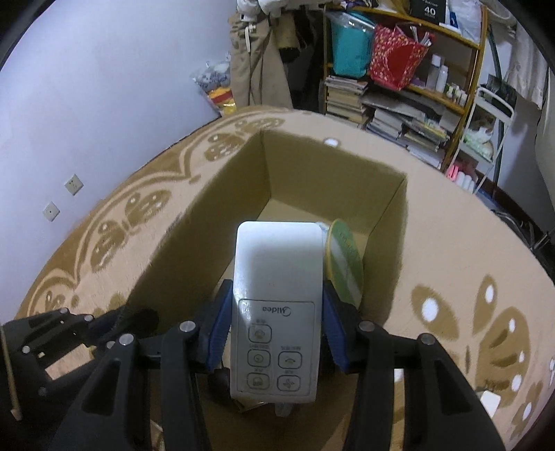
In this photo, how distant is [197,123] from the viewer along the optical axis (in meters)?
1.096

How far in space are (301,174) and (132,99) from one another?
3.508 ft

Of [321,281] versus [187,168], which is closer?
[321,281]

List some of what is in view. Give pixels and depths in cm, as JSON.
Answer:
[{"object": "white Midea remote", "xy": [277, 278], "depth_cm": 11.2}, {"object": "box", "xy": [329, 166], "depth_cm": 18.9}]

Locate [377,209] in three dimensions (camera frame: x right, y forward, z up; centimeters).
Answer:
(10.3, 20.0, 2.1)

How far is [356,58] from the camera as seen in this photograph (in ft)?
2.047

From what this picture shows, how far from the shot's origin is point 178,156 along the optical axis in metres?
0.394

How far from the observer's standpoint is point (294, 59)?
0.844 metres

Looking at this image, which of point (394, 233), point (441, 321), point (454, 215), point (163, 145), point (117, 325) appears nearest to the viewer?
point (117, 325)

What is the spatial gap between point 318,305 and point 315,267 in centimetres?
2.0

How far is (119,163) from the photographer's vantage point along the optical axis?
87.7 centimetres

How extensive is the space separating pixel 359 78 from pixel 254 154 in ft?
3.018

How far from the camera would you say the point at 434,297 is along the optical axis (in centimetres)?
19.4

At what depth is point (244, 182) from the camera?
0.656 ft

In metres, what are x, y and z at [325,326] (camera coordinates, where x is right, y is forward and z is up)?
(0.024, 0.097, -0.048)

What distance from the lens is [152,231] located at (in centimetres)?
27.8

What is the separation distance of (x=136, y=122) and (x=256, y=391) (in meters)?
1.200

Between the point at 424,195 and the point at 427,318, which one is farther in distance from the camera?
the point at 424,195
